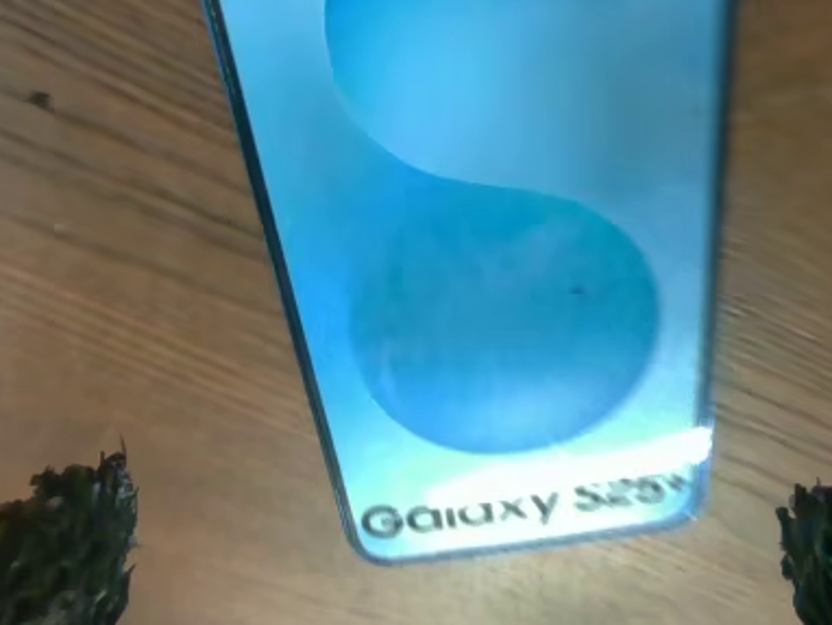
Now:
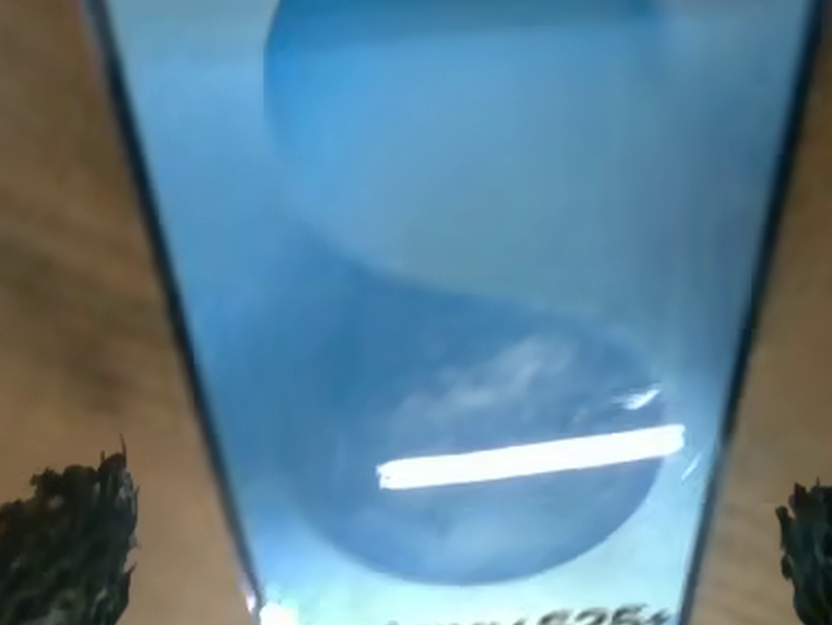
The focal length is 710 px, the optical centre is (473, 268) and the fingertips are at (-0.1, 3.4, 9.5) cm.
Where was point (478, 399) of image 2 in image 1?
[505, 281]
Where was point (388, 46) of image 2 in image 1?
out of view
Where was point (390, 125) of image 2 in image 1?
[421, 54]
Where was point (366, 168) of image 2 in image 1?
[405, 90]
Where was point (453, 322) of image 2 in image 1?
[480, 214]
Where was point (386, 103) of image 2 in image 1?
[417, 37]
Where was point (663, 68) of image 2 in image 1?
out of view
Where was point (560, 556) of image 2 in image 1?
[586, 419]
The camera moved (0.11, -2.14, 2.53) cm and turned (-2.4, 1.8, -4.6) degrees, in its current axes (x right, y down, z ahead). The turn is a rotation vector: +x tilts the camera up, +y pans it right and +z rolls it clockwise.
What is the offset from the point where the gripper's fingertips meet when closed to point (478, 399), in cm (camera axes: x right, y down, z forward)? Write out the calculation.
Same point in image 1: (505, 281)
Lens distortion: small
Without the rotation = (505, 281) rotated by (2.4, -1.8, 4.6) degrees = (483, 253)
Parallax in y = 253 - 399 = -146 px
Pixels from centre = 253 - 268 = -15 px
Depth = (focal length · move down - pixels from centre · move ahead) / parallax = (710 · (-2.14) - (-15) · 2.53) / (-146) = (-1519.4 - (-37.95)) / (-146) = -1481.45 / (-146) = 10.1 cm
Right of the camera = (x - centre x) · depth / focal length = (478 - 473) · 10.1 / 710 = 0.1 cm
Down from the camera = (y - centre y) · depth / focal length = (399 - 268) · 10.1 / 710 = 1.9 cm
Offset = (right, down, depth) - fingertips = (0.1, 1.9, 10.1) - (-0.1, 3.4, 9.5) = (0.2, -1.5, 0.6) cm
Between the fingers? maybe
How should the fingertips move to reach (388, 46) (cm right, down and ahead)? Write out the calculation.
Same point in image 1: out of view, so can't triangulate
Estimated depth ≈ 7.5 cm
Right of the camera = (x - centre x) · depth / focal length = (388 - 473) · 7.5 / 710 = -0.9 cm
Down from the camera = (y - centre y) · depth / focal length = (46 - 268) · 7.5 / 710 = -2.3 cm
Offset = (right, down, depth) - fingertips = (-0.9, -2.3, 7.5) - (-0.1, 3.4, 9.5) = (-0.8, -5.7, -2.0) cm
Between the fingers? no
